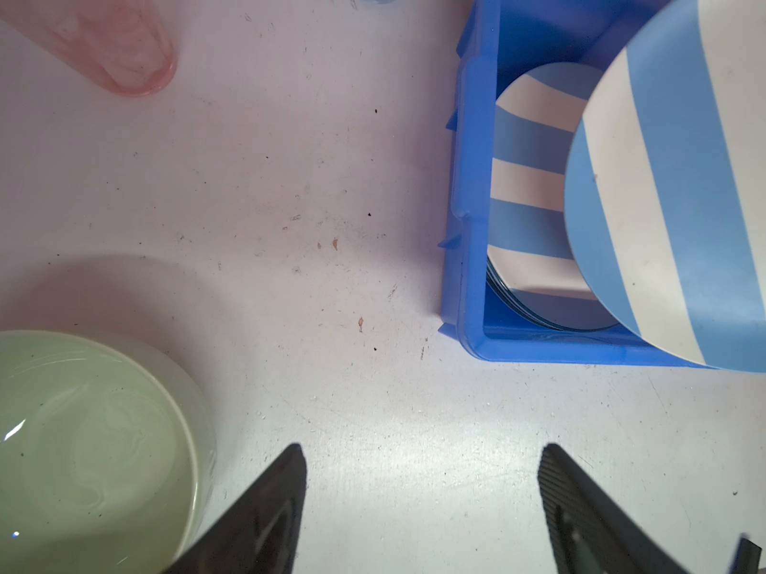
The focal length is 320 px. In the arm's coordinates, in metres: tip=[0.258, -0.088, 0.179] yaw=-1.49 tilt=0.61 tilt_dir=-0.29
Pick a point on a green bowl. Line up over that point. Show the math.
Green bowl: pixel (90, 453)
Spot straight below the gripper: (367, 371)
Gap right in the picture ~ -0.181 m
Gap up in the picture ~ -0.043 m
Picture right, in the arm's axes = (cos(yaw), sin(yaw)) = (cos(-1.49), sin(-1.49)) = (0.081, -0.997)
Picture up, in the arm's axes = (-sin(yaw), cos(yaw)) = (0.997, 0.081)
Move = gap right * picture right + gap up * picture up = -0.181 * (0.081, -0.997) + (-0.043) * (0.997, 0.081) = (-0.058, 0.177) m
New position = tip + move = (0.258, -0.088) + (-0.058, 0.177) = (0.200, 0.089) m
Length of the move = sqrt((-0.058)**2 + 0.177**2) = 0.186 m
Already lined up (within 0.02 m)? 0.186 >= 0.02, so no
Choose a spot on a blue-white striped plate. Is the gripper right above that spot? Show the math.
Blue-white striped plate: pixel (722, 182)
Spot straight below the gripper: (367, 371)
Gap right in the picture ~ 0.191 m
Gap up in the picture ~ 0.112 m
Picture right, in the arm's axes = (cos(yaw), sin(yaw)) = (cos(-1.49), sin(-1.49)) = (0.081, -0.997)
Picture up, in the arm's axes = (-sin(yaw), cos(yaw)) = (0.997, 0.081)
Move = gap right * picture right + gap up * picture up = 0.191 * (0.081, -0.997) + 0.112 * (0.997, 0.081) = (0.127, -0.181) m
New position = tip + move = (0.258, -0.088) + (0.127, -0.181) = (0.385, -0.269) m
Length of the move = sqrt(0.127**2 + (-0.181)**2) = 0.221 m
Lined up (within 0.02 m)? 0.221 >= 0.02, so no
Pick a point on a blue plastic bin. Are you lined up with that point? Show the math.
Blue plastic bin: pixel (546, 27)
Spot straight below the gripper: (367, 371)
Gap right in the picture ~ 0.126 m
Gap up in the picture ~ 0.245 m
Picture right, in the arm's axes = (cos(yaw), sin(yaw)) = (cos(-1.49), sin(-1.49)) = (0.081, -0.997)
Picture up, in the arm's axes = (-sin(yaw), cos(yaw)) = (0.997, 0.081)
Move = gap right * picture right + gap up * picture up = 0.126 * (0.081, -0.997) + 0.245 * (0.997, 0.081) = (0.254, -0.106) m
New position = tip + move = (0.258, -0.088) + (0.254, -0.106) = (0.512, -0.194) m
Length of the move = sqrt(0.254**2 + (-0.106)**2) = 0.275 m
Lined up (within 0.02 m)? 0.275 >= 0.02, so no
